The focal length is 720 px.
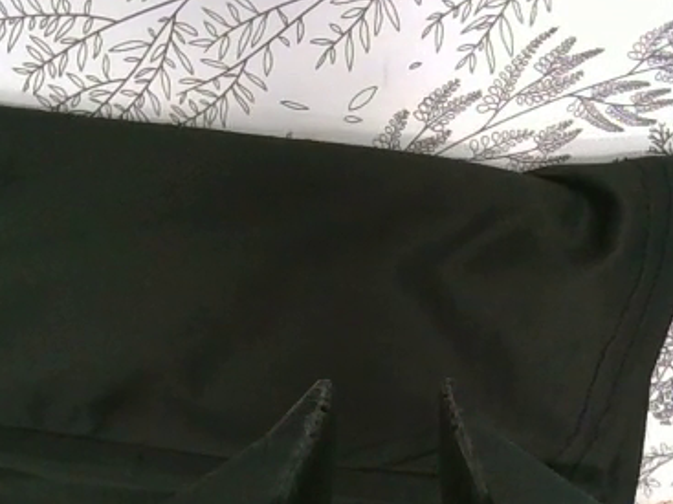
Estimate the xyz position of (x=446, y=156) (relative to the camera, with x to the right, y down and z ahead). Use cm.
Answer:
(3.1, -2.6, 20.1)

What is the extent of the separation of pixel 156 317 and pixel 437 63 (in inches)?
4.33

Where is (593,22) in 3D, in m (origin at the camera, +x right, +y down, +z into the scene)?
(0.067, -0.059, 0.186)

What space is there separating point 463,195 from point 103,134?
98mm

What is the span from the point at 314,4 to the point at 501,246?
8.4cm

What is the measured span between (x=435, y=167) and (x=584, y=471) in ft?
0.411

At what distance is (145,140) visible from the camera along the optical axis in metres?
0.198

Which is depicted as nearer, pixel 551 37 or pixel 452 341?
pixel 551 37

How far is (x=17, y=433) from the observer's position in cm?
23.5

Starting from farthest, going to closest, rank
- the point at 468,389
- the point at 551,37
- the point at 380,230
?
the point at 468,389
the point at 380,230
the point at 551,37

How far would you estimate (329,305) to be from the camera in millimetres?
219

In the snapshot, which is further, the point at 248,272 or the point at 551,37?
the point at 248,272

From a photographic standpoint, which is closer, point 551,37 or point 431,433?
point 551,37

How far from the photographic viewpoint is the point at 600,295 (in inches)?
8.49

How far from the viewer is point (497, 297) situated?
0.216 metres

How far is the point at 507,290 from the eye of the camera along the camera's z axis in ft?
0.706

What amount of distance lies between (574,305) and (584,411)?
1.65 inches

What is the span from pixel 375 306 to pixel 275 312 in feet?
0.098

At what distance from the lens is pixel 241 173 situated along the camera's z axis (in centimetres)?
20.2

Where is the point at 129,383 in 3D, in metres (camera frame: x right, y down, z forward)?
(-0.064, 0.042, 0.228)

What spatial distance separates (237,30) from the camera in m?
0.188

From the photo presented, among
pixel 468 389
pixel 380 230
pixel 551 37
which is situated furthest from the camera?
pixel 468 389

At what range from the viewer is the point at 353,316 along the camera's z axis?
8.66 inches
